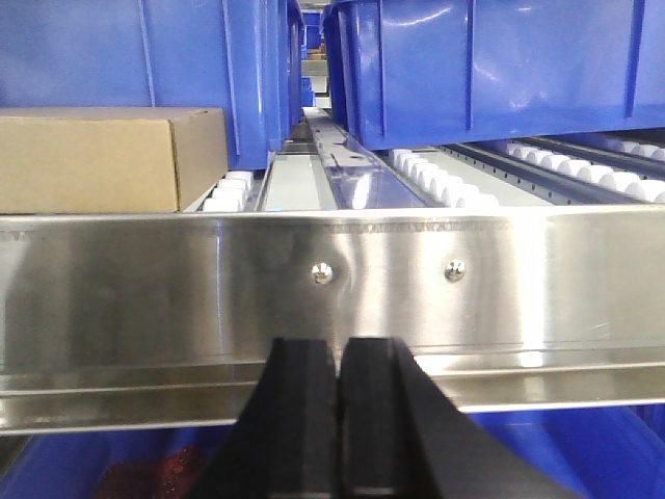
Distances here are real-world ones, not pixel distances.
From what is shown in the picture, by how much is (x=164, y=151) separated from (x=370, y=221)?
12.9 centimetres

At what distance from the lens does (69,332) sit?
210mm

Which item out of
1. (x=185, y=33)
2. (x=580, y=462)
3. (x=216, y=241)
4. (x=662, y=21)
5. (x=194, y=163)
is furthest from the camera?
(x=580, y=462)

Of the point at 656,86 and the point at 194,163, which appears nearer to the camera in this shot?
the point at 194,163

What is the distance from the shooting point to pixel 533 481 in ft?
0.21

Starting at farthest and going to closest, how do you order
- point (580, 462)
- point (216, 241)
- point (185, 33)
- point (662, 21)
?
point (580, 462) → point (662, 21) → point (185, 33) → point (216, 241)

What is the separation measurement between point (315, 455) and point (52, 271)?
0.568ft

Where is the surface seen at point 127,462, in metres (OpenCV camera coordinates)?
(-0.325, 0.366, 0.823)

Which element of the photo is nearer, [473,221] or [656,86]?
[473,221]

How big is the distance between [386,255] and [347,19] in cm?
42.8

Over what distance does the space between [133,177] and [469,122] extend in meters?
0.42

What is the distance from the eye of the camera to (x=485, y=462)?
2.65 inches

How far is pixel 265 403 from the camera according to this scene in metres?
0.09

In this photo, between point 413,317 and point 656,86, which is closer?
point 413,317

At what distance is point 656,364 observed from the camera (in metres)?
0.24

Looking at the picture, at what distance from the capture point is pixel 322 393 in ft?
0.29

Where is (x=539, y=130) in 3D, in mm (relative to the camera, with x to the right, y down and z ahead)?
(242, -119, 603)

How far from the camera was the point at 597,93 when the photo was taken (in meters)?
0.59

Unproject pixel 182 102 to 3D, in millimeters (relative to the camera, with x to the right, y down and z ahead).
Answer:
(-119, -104, 411)

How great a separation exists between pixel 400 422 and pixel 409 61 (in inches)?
21.12

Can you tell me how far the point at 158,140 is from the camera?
273 millimetres

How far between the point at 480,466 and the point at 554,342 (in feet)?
0.60

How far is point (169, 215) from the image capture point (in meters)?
0.20
